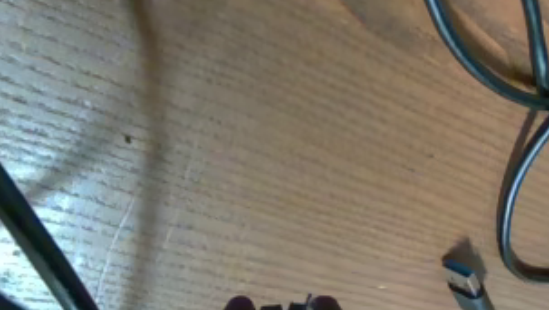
- Give the 3D distance separating the spot at pixel 470,107 and the spot at pixel 537,232. Tell me briefly.
- About 8 cm apart.
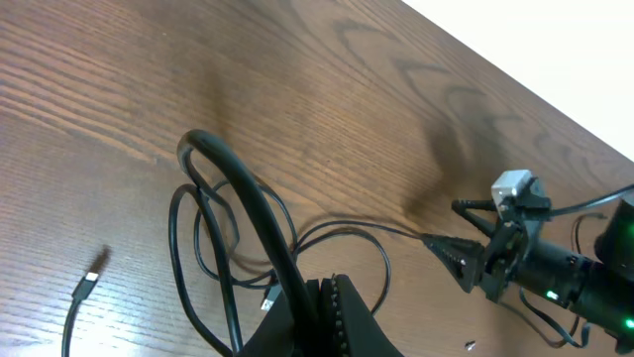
- Give the 3D distance separating the spot at pixel 340,208 and the spot at pixel 47,67. Tell me briefly.
- About 34 cm apart.
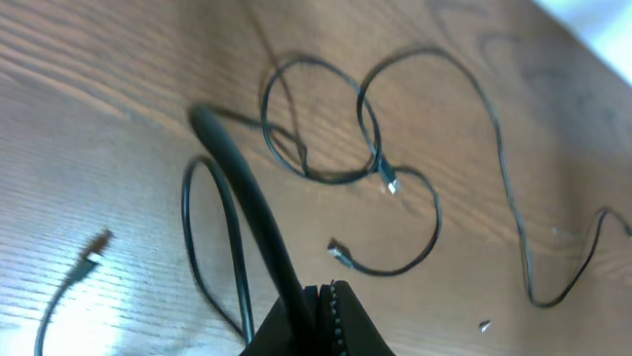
- Give the 3D distance separating the spot at pixel 135,267 and the spot at pixel 268,306. Tell me briefly.
- About 13 cm apart.
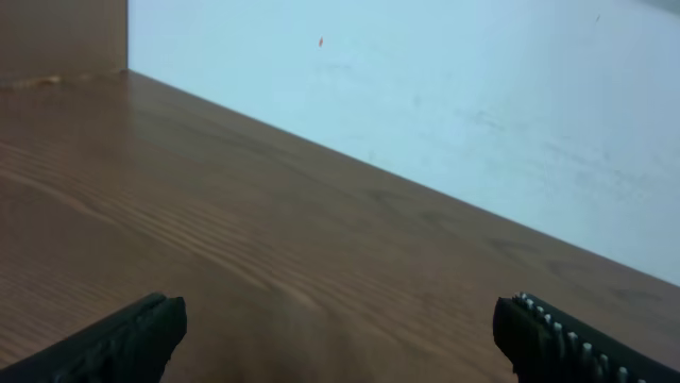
- Give the 3D distance separating the spot at pixel 483,46 and the spot at pixel 572,186. Tell me briefly.
- About 27 cm apart.
